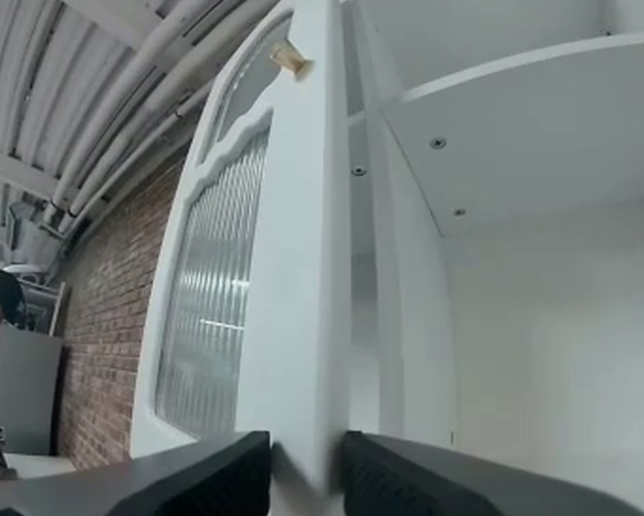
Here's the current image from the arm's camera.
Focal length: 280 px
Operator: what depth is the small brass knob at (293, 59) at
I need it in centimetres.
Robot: The camera is 17.3 cm from the small brass knob at (293, 59).
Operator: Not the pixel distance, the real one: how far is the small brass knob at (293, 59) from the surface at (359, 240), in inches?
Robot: approx 11.4 in
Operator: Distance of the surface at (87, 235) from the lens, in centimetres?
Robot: Around 224.2 cm.
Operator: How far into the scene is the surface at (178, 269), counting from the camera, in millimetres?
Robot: Somewhere near 277 mm.
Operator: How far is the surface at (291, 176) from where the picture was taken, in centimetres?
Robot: Somewhere near 14.9 cm.
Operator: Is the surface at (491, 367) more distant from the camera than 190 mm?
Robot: Yes
